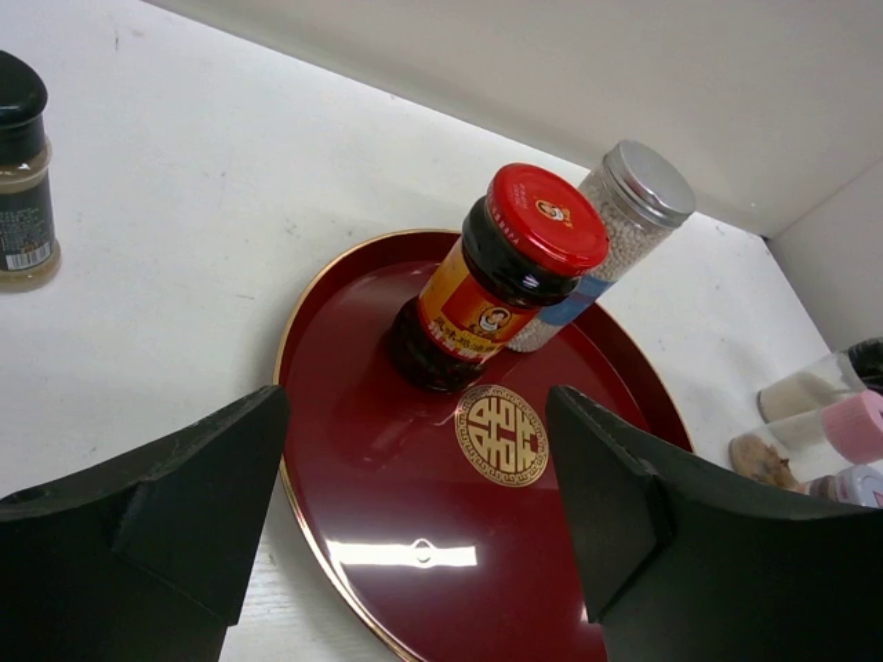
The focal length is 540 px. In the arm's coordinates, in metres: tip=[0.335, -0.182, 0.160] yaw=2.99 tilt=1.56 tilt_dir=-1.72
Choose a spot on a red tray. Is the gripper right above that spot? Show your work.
Red tray: at (443, 545)
Going straight down, the gripper lands at: (293, 530)
Gap right in the picture ≈ 0.085 m
Gap up in the picture ≈ 0.013 m (measured parallel to the ground, though from here the point appears below the landing spot)
Picture right, in the arm's axes = (cos(yaw), sin(yaw)) = (cos(2.99), sin(2.99)) = (-0.989, 0.151)
Picture up, in the arm's axes = (-sin(yaw), cos(yaw)) = (-0.151, -0.989)
Move = gap right × picture right + gap up × picture up = 0.085 × (-0.989, 0.151) + 0.013 × (-0.151, -0.989) = (-0.086, 0.000) m
Goal = tip + move = (0.335, -0.182) + (-0.086, 0.000) = (0.249, -0.182) m
Length of the move = √((-0.086)² + 0.000²) = 0.086 m
Lined up (within 0.02 m)? 0.086 ≥ 0.02, so no
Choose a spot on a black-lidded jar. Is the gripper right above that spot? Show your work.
Black-lidded jar: at (29, 247)
Going straight down, the gripper lands at: (293, 530)
Gap right in the picture ≈ -0.142 m
Gap up in the picture ≈ 0.104 m
Picture right, in the arm's axes = (cos(yaw), sin(yaw)) = (cos(2.99), sin(2.99)) = (-0.989, 0.151)
Picture up, in the arm's axes = (-sin(yaw), cos(yaw)) = (-0.151, -0.989)
Move = gap right × picture right + gap up × picture up = -0.142 × (-0.989, 0.151) + 0.104 × (-0.151, -0.989) = (0.125, -0.124) m
Goal = tip + move = (0.335, -0.182) + (0.125, -0.124) = (0.460, -0.306) m
Length of the move = √(0.125² + (-0.124)²) = 0.176 m
Lined up (within 0.02 m)? 0.176 ≥ 0.02, so no
